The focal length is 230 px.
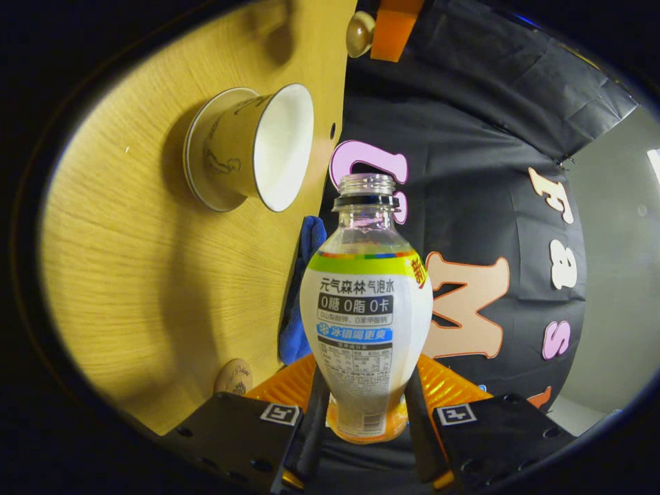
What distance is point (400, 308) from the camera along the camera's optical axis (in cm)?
8.6

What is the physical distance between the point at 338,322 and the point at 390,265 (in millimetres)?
35

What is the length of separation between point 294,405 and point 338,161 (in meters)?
0.658

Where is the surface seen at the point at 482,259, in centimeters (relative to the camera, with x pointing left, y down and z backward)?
(-46.1, 4.0, -55.6)

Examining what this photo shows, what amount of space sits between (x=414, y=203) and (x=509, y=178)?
1.234ft

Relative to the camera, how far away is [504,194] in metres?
0.540

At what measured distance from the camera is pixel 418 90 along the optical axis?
527mm

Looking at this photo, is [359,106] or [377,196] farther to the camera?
[359,106]

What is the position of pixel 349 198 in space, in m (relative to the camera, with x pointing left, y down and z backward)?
(-0.009, -0.026, -0.100)

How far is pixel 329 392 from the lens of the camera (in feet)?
0.317

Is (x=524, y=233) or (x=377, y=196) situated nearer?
(x=377, y=196)

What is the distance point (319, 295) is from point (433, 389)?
80 mm

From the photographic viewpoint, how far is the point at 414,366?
96 mm

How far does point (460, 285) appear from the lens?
1.827ft

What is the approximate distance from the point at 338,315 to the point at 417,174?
62.8 centimetres

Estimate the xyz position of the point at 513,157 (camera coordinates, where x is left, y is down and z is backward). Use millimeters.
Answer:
(-616, -375, -510)

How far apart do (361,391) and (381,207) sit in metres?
0.107

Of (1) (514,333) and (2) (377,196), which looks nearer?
(2) (377,196)

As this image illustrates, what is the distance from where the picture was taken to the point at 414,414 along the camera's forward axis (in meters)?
0.065

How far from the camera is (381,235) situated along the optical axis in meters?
0.100

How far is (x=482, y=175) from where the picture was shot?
1.794 ft
